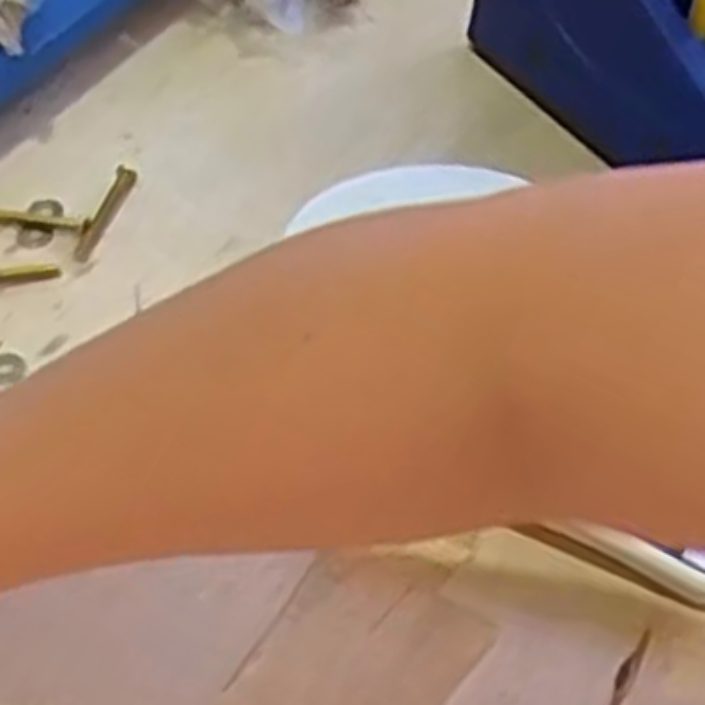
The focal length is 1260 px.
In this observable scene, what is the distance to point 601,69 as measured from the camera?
0.588 m

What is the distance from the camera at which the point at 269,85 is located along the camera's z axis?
65.1 centimetres

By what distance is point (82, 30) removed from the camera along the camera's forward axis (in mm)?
615

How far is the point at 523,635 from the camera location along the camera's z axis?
17.20 inches

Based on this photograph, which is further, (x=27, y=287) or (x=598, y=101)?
(x=598, y=101)

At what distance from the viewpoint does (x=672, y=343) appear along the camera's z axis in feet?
0.864

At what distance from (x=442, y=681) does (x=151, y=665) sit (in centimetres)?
9.8

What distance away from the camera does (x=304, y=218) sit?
52.7 centimetres

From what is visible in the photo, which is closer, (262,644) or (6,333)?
(262,644)

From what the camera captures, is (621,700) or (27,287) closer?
(621,700)

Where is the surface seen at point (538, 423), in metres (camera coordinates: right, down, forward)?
(0.041, 0.016, 0.281)

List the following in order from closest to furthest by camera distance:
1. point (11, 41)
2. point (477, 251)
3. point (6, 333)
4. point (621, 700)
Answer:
1. point (477, 251)
2. point (621, 700)
3. point (6, 333)
4. point (11, 41)

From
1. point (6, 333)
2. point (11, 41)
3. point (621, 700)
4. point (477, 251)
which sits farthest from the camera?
point (11, 41)

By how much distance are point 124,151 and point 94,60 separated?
0.076m

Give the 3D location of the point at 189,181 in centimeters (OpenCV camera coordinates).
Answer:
(-7.6, -8.1, 59.4)

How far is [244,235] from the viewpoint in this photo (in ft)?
1.872

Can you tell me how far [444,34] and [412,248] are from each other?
41.9cm

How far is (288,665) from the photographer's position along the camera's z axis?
0.424 meters

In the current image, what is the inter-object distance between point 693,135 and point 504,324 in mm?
313

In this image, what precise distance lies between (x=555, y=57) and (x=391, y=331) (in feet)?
1.175

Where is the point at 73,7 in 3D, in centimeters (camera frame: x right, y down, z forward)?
(-13.5, -16.6, 61.0)

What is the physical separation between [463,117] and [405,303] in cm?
37.7

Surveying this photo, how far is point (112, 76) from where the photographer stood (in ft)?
2.112
